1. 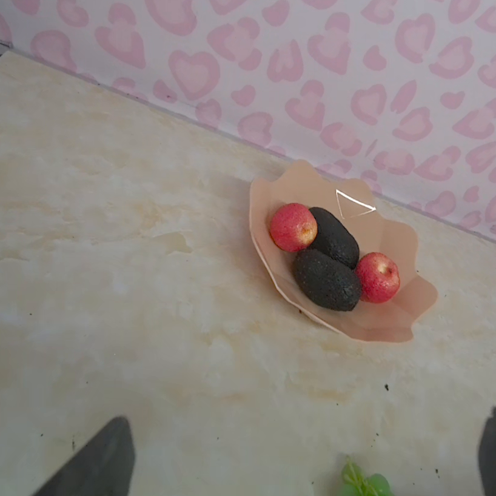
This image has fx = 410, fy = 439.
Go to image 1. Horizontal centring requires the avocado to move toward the left.
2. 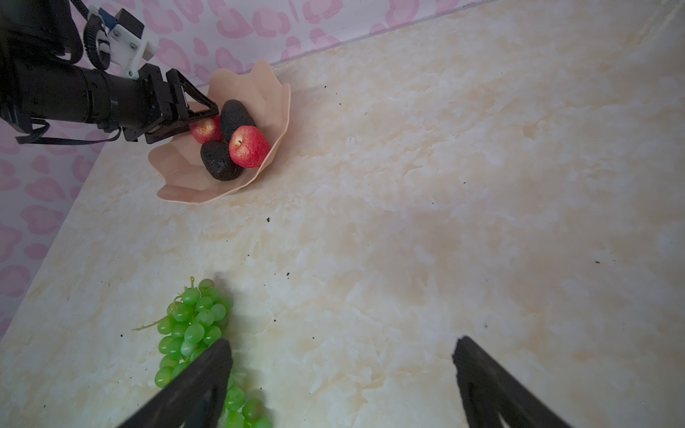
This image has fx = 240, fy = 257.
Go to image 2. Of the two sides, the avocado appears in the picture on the left.
